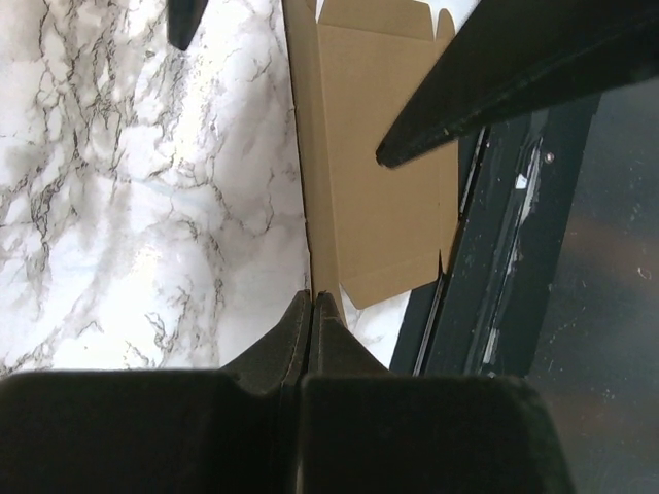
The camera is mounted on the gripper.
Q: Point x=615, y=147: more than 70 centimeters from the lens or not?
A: no
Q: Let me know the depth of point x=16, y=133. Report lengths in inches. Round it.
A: 11
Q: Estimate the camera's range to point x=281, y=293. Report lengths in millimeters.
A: 344
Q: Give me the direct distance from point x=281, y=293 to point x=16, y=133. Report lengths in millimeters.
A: 224
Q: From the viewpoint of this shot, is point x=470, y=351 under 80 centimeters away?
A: yes
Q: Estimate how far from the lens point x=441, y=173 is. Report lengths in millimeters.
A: 378
